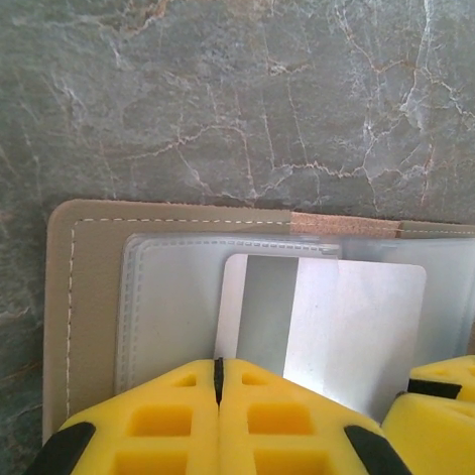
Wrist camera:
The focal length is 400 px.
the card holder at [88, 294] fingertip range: 1.5 inches.
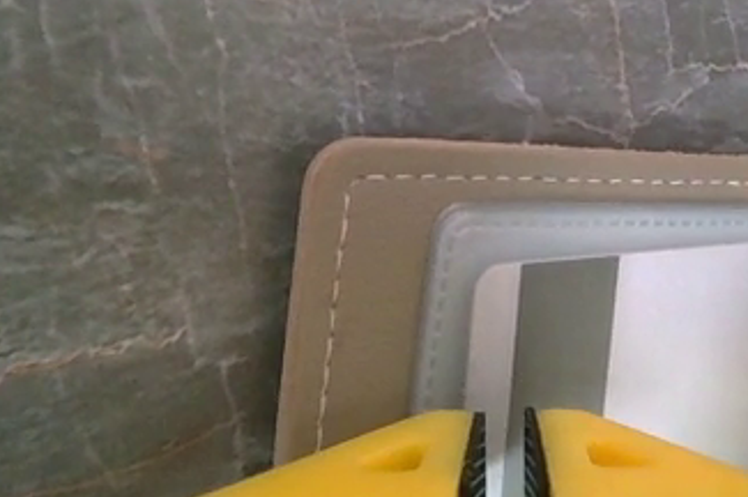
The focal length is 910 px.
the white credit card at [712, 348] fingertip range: 1.3 inches.
